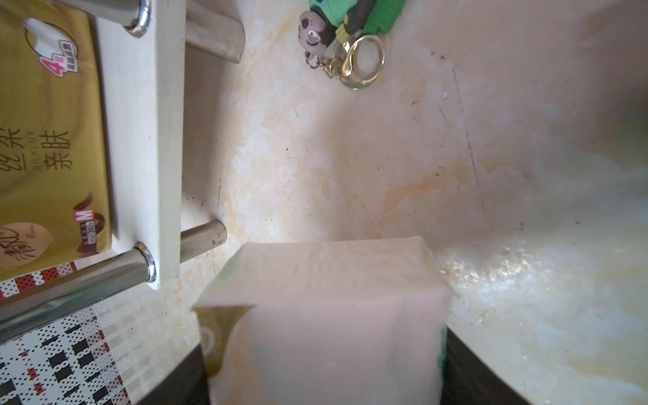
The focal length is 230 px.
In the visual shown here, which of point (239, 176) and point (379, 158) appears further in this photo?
point (239, 176)

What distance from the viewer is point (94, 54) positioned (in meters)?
0.146

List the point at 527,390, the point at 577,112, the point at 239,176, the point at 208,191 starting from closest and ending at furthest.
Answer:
the point at 577,112
the point at 527,390
the point at 239,176
the point at 208,191

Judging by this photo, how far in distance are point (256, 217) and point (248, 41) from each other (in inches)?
5.09

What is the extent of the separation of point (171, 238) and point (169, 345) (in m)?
0.284

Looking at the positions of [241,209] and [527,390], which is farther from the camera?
[241,209]

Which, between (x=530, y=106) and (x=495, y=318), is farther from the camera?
(x=495, y=318)

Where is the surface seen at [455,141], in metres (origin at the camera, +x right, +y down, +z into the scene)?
(0.069, -0.028, 0.120)

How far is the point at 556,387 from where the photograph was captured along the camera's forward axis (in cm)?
12.1

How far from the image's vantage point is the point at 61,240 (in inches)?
6.36

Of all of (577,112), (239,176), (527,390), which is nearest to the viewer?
(577,112)

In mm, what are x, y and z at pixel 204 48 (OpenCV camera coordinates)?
(-82, -94, 152)

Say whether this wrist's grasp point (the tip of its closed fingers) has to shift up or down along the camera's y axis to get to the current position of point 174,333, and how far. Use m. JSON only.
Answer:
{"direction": "down", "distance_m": 0.134}

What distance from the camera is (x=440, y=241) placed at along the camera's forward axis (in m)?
0.134

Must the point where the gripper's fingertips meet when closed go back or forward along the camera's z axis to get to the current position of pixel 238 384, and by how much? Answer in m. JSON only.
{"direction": "back", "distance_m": 0.033}

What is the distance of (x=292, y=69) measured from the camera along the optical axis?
15.7 cm

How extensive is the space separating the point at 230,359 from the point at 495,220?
0.433 ft

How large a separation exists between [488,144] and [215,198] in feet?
0.731

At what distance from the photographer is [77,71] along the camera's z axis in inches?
5.53

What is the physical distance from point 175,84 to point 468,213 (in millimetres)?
181

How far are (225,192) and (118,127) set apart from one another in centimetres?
8.6

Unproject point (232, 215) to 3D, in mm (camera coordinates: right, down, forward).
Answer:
(-89, 15, 217)

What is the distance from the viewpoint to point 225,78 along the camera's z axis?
18.7 cm

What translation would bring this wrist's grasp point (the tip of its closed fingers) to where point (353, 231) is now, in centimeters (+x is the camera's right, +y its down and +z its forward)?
(1.9, -2.9, 6.4)

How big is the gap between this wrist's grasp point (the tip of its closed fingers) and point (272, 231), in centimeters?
11.4

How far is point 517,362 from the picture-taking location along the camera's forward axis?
5.02 inches

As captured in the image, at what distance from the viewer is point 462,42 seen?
110 mm
